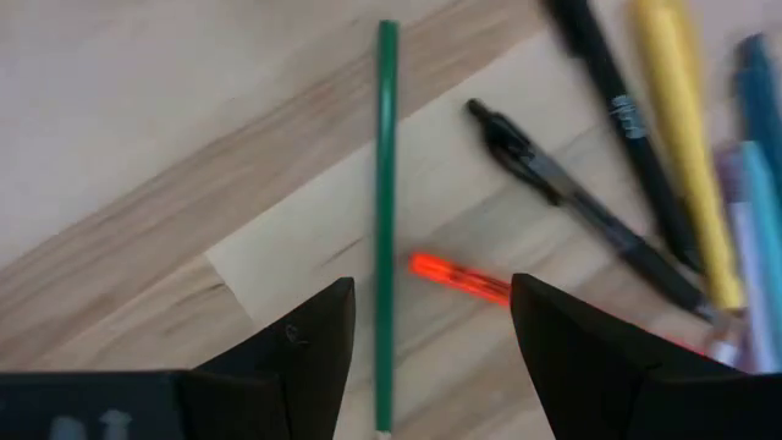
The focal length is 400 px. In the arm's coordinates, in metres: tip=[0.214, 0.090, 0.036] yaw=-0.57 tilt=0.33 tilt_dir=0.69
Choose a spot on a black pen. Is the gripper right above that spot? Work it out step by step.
Black pen: at (578, 205)
Going straight down, the gripper lands at: (409, 269)
Error right in the picture ≈ 0.067 m
Error up in the picture ≈ 0.025 m
Picture right, in the arm's axes = (cos(yaw), sin(yaw)) = (cos(-0.57), sin(-0.57)) = (0.842, -0.540)
Picture up, in the arm's axes = (-sin(yaw), cos(yaw)) = (0.540, 0.842)
Move = error right * picture right + error up * picture up = 0.067 * (0.842, -0.540) + 0.025 * (0.540, 0.842) = (0.070, -0.015) m
Goal = tip + move = (0.214, 0.090) + (0.070, -0.015) = (0.284, 0.075) m
Length of the move = sqrt(0.070^2 + (-0.015)^2) = 0.072 m
Lined up (within 0.02 m)? 0.072 >= 0.02, so no
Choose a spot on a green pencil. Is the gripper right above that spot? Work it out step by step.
Green pencil: at (385, 220)
Going straight down, the gripper lands at: (409, 269)
Error right in the picture ≈ -0.010 m
Error up in the picture ≈ 0.019 m
Picture right, in the arm's axes = (cos(yaw), sin(yaw)) = (cos(-0.57), sin(-0.57)) = (0.842, -0.540)
Picture up, in the arm's axes = (-sin(yaw), cos(yaw)) = (0.540, 0.842)
Move = error right * picture right + error up * picture up = -0.010 * (0.842, -0.540) + 0.019 * (0.540, 0.842) = (0.002, 0.021) m
Goal = tip + move = (0.214, 0.090) + (0.002, 0.021) = (0.216, 0.111) m
Length of the move = sqrt(0.002^2 + 0.021^2) = 0.021 m
Lined up (within 0.02 m)? 0.021 >= 0.02, so no
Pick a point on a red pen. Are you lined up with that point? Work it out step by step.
Red pen: at (458, 280)
Going straight down, the gripper lands at: (409, 269)
Error right in the picture ≈ 0.019 m
Error up in the picture ≈ -0.004 m
Picture right, in the arm's axes = (cos(yaw), sin(yaw)) = (cos(-0.57), sin(-0.57)) = (0.842, -0.540)
Picture up, in the arm's axes = (-sin(yaw), cos(yaw)) = (0.540, 0.842)
Move = error right * picture right + error up * picture up = 0.019 * (0.842, -0.540) + (-0.004) * (0.540, 0.842) = (0.014, -0.014) m
Goal = tip + move = (0.214, 0.090) + (0.014, -0.014) = (0.228, 0.076) m
Length of the move = sqrt(0.014^2 + (-0.014)^2) = 0.01980 m
Lined up (within 0.02 m)? 0.01980 < 0.02, so yes
